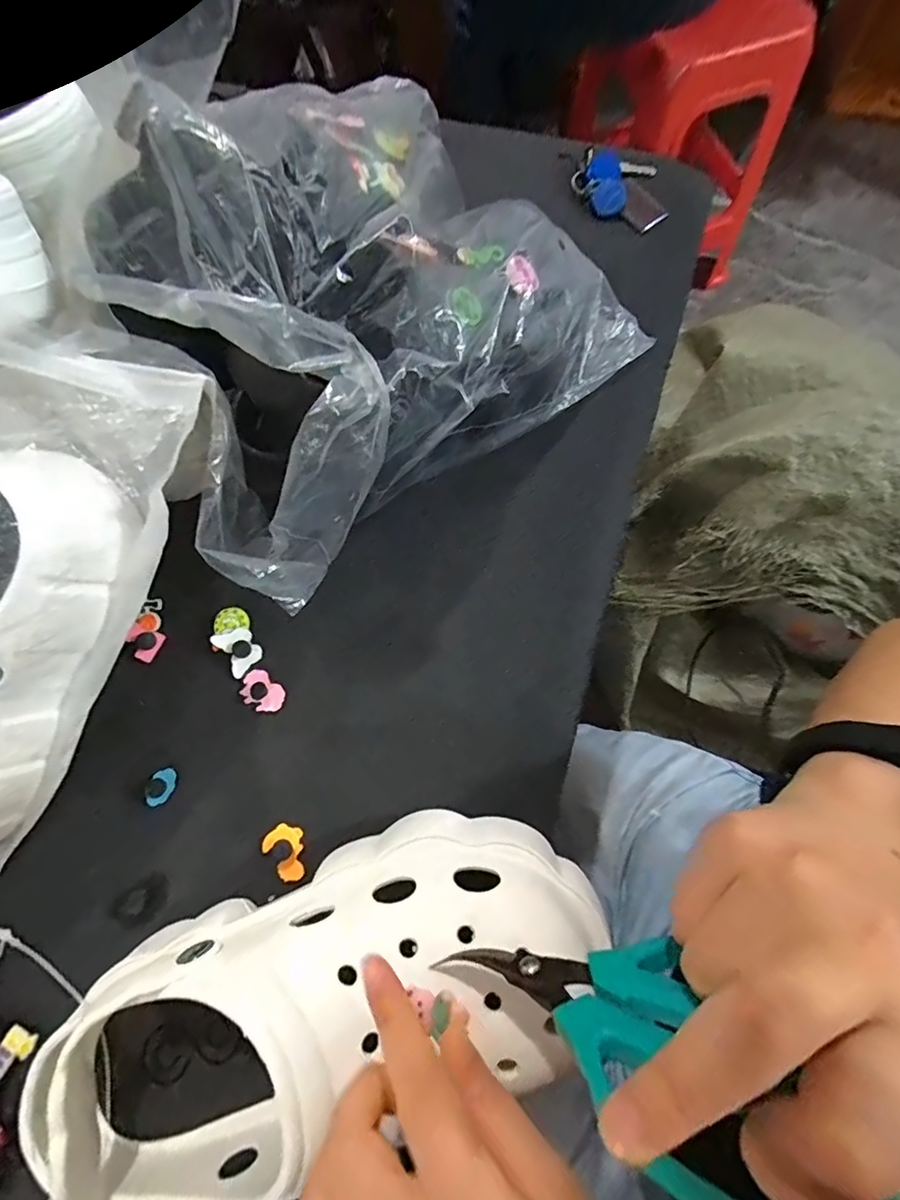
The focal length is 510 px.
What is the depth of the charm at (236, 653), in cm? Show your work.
Opposite edges: (212, 634), (244, 677)
Physical size ~ 3.5 cm
Size in pixels = sqrt((244 - 212)**2 + (677 - 634)**2) = 54 px
Depth = focal length * physical size / size in pixels = 510 * 3.5 / 54 = 33.1 cm
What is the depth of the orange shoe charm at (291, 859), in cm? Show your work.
Opposite edges: (284, 822), (284, 883)
Physical size ~ 3.7 cm
Size in pixels = 883 - 822 = 61 px
Depth = focal length * physical size / size in pixels = 510 * 3.7 / 61 = 30.9 cm
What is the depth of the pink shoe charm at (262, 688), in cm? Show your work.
Opposite edges: (244, 676), (280, 710)
Physical size ~ 3.2 cm
Size in pixels = sqrt((280 - 244)**2 + (710 - 676)**2) = 50 px
Depth = focal length * physical size / size in pixels = 510 * 3.2 / 50 = 32.6 cm
